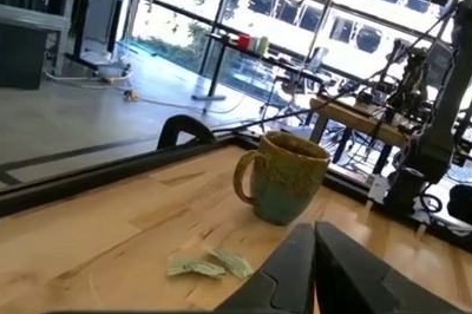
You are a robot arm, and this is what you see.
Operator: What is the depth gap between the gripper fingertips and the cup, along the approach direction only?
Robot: roughly 376mm
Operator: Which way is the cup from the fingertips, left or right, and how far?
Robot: left 3mm
